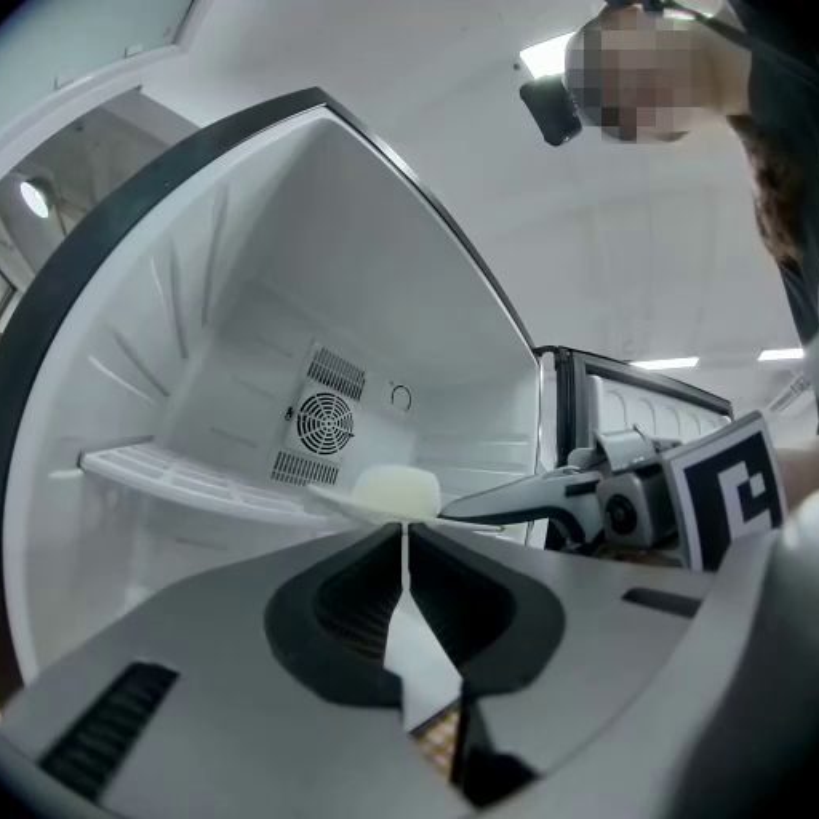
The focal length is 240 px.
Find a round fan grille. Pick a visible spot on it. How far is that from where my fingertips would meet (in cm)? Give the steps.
Where the fingertips would meet: at (412, 520), depth ≈ 11.0 cm
Round fan grille: at (323, 416), depth ≈ 30.4 cm
Forward = object depth - fingertip depth = 30.4 - 11.0 = 19.4 cm
Right of the fingertips ≈ -10.1 cm
Down from the fingertips ≈ -4.3 cm
Distance = √(forward² + right² + down²) = √(19.4² + (-10.1)² + (-4.3)²) = 22.3 cm
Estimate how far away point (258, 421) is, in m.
0.253
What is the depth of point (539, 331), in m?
3.234
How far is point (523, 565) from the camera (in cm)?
6.4
